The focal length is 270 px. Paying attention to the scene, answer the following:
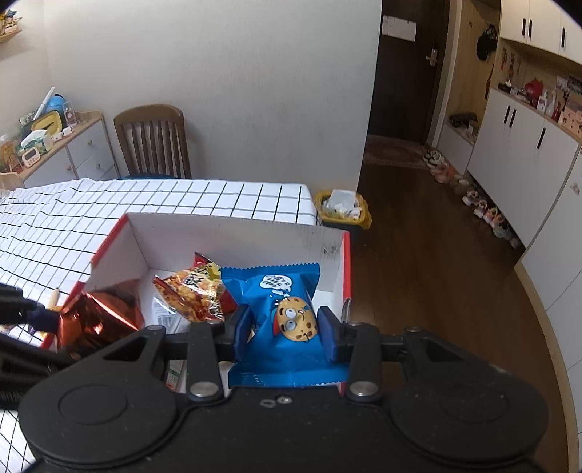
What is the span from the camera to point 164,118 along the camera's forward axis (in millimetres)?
989

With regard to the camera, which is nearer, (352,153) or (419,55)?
(352,153)

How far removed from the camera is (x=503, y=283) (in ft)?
4.136

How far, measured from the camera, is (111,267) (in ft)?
0.913

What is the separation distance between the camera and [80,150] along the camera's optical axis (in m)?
0.911

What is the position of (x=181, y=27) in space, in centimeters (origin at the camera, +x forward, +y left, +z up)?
(76.4, 42.3, 89.7)

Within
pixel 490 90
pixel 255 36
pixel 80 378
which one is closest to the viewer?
pixel 80 378

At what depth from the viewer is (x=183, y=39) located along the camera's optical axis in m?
0.806

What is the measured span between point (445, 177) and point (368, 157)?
28.38 inches

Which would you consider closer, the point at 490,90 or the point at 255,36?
the point at 255,36

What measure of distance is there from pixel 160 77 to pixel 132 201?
0.799 metres

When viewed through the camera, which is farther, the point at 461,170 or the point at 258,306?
the point at 461,170

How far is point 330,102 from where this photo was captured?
100.8 cm

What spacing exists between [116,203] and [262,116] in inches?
30.77

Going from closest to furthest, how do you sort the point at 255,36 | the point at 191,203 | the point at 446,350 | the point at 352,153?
1. the point at 446,350
2. the point at 191,203
3. the point at 255,36
4. the point at 352,153

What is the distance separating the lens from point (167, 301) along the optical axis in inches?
10.99

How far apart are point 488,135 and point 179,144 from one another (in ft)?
6.962

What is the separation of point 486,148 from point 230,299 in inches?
88.06

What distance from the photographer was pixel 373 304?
1201 mm

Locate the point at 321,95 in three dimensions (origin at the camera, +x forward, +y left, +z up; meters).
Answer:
(0.986, -0.149, 0.632)

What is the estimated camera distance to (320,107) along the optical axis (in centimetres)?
102.3

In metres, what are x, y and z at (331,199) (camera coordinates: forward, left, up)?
(1.232, -0.212, 0.224)

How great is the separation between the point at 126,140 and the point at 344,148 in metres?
1.066
